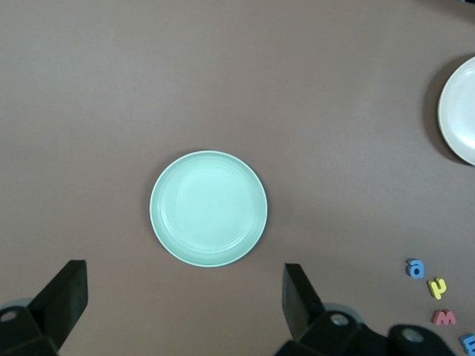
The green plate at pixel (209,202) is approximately 20 cm in width.
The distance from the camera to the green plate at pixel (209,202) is 59 cm.
